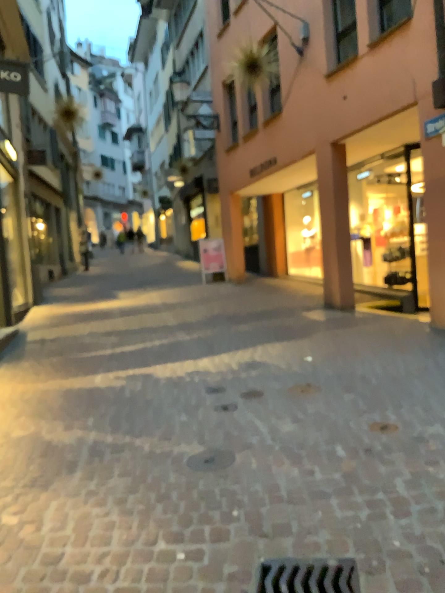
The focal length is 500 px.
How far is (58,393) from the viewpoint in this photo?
168 inches

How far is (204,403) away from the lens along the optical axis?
12.6 ft

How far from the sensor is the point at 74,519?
2342mm

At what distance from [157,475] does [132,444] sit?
18.3 inches

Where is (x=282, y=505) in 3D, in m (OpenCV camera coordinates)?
(0.29, 1.02, 2.38)

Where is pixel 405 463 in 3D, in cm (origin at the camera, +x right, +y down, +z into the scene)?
(99, 93, 268)

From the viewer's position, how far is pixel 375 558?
195 cm

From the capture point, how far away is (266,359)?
4.93m

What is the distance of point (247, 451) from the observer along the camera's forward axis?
2.97m

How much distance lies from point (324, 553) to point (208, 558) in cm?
47

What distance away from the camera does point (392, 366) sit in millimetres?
4387

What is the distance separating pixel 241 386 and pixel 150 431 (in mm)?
1062

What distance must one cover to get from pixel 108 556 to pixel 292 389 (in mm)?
2269

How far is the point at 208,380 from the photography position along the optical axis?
14.6 feet

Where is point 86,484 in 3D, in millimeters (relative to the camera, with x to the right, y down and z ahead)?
(-722, 1033, 2664)

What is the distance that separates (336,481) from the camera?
2555 mm
